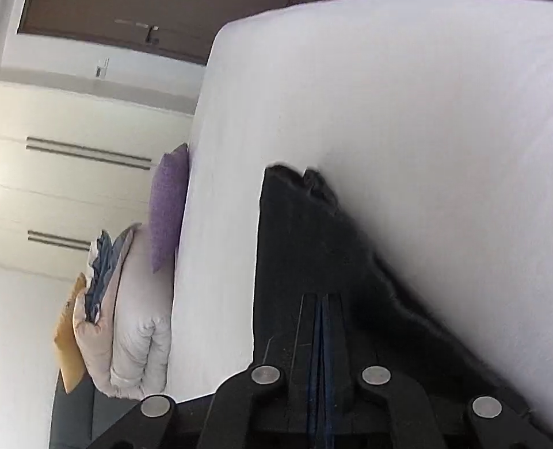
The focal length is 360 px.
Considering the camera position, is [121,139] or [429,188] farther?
[121,139]

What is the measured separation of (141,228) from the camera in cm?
155.4

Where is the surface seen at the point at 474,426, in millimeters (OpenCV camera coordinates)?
(41, 45, 59)

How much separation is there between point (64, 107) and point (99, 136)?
0.38 m

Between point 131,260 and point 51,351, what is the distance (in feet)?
5.57

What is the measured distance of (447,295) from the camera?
0.456 feet

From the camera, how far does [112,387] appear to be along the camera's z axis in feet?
4.20

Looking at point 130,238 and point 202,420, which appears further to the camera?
point 130,238

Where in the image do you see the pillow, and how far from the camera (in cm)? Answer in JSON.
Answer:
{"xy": [168, 204], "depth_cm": 115.5}

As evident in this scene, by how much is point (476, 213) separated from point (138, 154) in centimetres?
274.5

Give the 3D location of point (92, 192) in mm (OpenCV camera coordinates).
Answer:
(-1520, -248, 2632)

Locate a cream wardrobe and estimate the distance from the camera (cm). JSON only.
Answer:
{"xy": [45, 187], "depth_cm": 251.6}

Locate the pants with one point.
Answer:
[310, 245]

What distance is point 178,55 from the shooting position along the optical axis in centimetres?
287.8

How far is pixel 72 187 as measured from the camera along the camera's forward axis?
2.57 metres

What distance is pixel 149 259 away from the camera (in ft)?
4.48

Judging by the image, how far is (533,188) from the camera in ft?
0.34

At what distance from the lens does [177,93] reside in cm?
291.1

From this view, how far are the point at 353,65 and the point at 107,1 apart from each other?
3348mm

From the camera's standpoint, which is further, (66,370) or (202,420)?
(66,370)

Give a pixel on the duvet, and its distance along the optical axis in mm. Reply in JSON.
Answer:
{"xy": [132, 325], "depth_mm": 1125}
